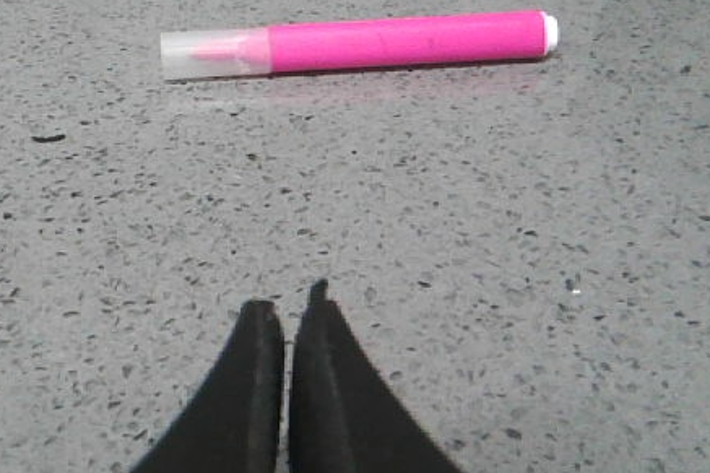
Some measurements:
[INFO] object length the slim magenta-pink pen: 5.1 inches
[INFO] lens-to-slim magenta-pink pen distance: 10.4 inches
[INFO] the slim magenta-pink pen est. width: 0.6 inches
